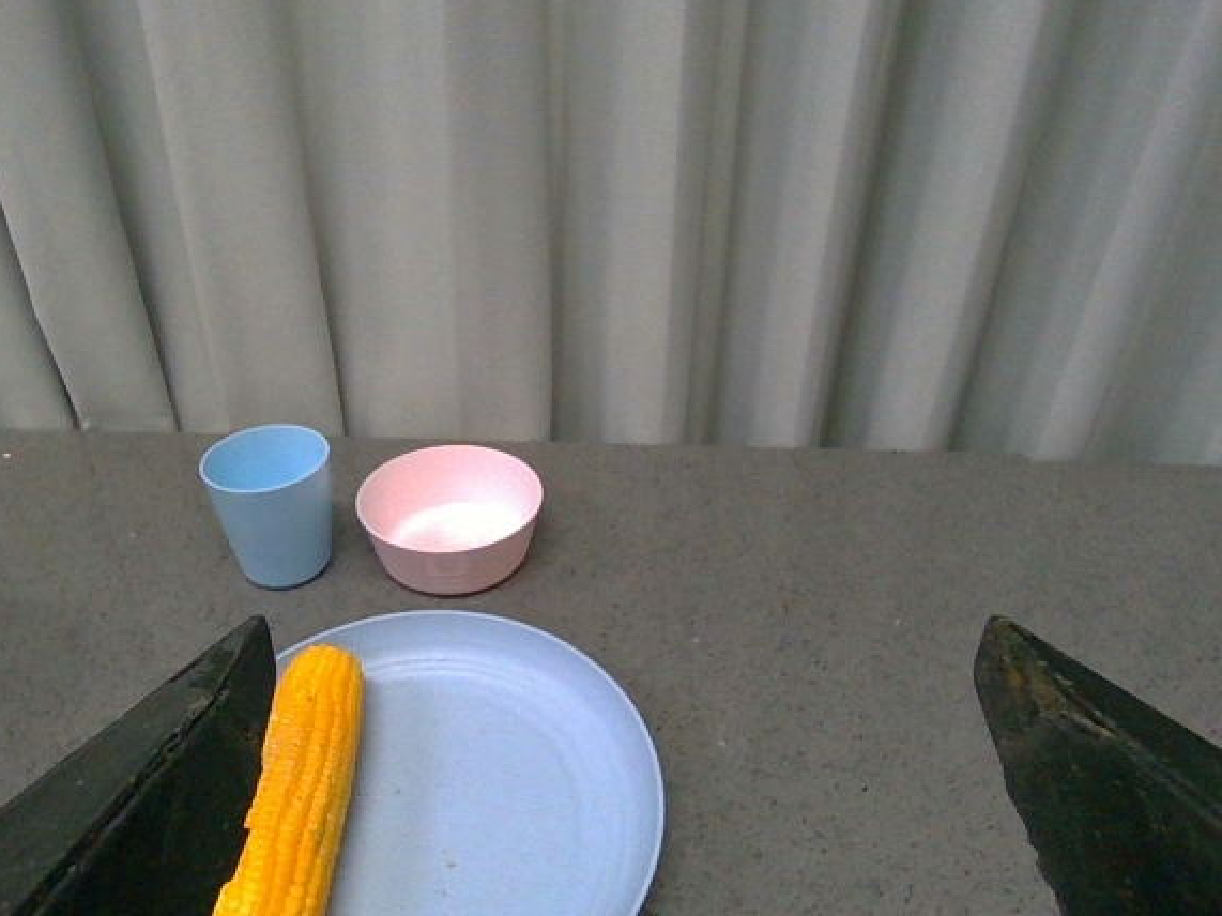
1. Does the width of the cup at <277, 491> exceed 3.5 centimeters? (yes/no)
yes
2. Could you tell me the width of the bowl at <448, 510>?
11.1 centimeters
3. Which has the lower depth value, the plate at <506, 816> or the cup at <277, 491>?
the plate
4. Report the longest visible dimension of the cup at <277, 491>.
10.2 centimeters
